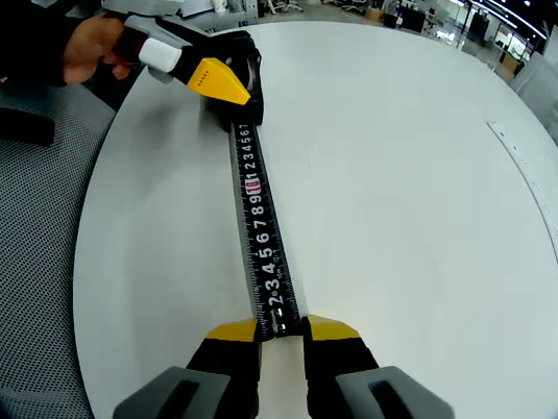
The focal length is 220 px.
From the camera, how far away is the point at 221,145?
196 millimetres

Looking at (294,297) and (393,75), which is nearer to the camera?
(294,297)

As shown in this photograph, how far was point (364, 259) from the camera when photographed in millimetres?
141

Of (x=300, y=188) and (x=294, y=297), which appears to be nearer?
(x=294, y=297)

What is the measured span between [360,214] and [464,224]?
10.9cm

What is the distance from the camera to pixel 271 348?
0.116 meters

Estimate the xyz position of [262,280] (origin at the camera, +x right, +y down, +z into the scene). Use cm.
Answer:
(-1.0, 4.1, 12.3)

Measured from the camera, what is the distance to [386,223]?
15.3 cm

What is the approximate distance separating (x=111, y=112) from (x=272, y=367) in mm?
391

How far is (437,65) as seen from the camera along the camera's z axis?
1.053ft

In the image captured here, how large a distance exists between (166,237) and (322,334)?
13.1 centimetres

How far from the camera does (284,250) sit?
0.438 feet

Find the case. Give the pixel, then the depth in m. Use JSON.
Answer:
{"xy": [239, 74], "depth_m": 0.165}

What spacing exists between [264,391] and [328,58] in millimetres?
403

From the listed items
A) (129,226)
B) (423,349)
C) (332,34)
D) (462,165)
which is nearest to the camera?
(423,349)

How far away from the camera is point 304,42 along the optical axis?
0.325 m

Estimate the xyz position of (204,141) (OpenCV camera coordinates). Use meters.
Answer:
(-0.072, -0.067, 0.200)

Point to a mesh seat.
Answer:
(7, 303)

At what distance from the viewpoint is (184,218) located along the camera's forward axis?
0.161 metres
